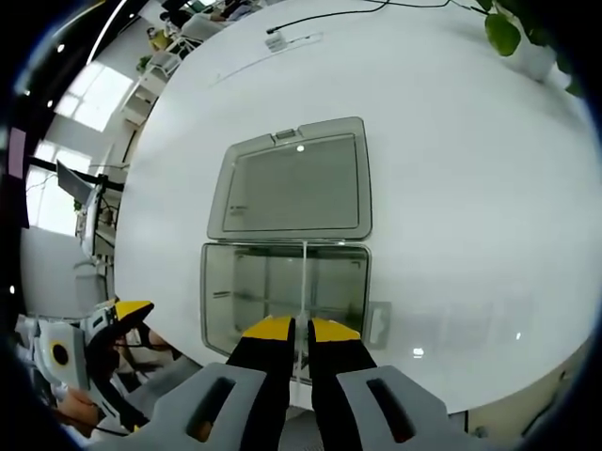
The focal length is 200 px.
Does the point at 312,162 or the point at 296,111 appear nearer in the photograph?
the point at 312,162

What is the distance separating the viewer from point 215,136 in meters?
0.288

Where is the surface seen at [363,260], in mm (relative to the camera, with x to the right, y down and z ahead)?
(55, 28, 169)

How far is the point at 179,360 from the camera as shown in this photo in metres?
0.245

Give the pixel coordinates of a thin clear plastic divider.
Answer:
(303,283)

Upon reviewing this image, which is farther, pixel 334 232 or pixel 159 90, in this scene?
pixel 159 90

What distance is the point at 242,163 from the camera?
21.6 centimetres

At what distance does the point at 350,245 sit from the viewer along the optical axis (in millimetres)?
130

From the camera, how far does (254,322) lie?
204mm

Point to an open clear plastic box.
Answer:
(209, 301)

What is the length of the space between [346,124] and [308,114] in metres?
0.078

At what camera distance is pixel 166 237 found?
30.4 centimetres

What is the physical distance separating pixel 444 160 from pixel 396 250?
0.344 ft

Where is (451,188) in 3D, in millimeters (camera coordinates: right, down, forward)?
(140, -39, 146)

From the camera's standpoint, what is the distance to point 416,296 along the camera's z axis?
0.482ft

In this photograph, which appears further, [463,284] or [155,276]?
[155,276]

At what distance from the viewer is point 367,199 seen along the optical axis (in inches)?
5.62

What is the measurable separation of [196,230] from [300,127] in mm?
207

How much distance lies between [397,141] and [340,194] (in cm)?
9.1
